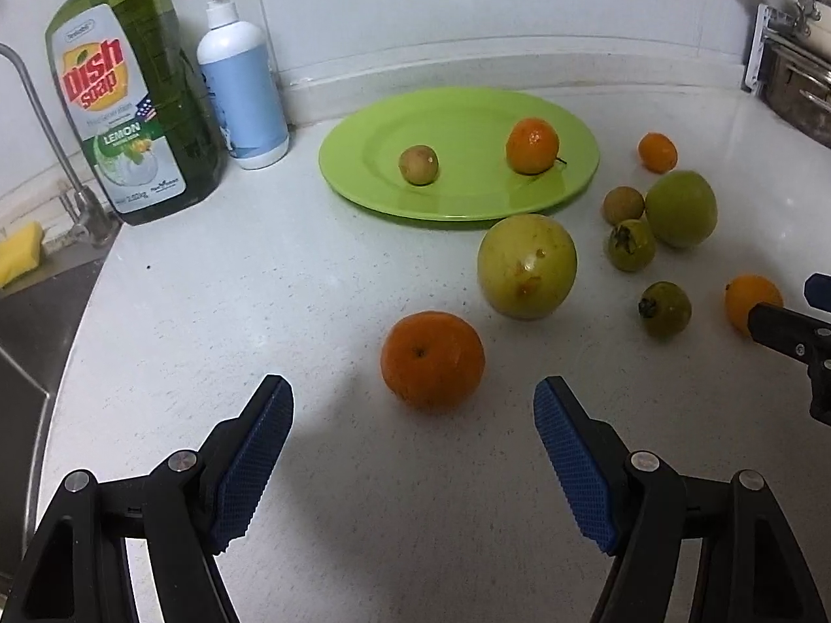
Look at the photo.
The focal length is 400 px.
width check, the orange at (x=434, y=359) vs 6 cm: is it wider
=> nope
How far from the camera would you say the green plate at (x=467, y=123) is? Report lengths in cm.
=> 34.6 cm, roughly.
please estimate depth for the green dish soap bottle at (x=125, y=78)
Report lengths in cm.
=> About 21.4 cm.
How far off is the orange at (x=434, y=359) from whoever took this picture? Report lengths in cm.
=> The depth is 14.7 cm.
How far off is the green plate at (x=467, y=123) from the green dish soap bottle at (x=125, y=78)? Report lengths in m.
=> That's roughly 0.294 m.
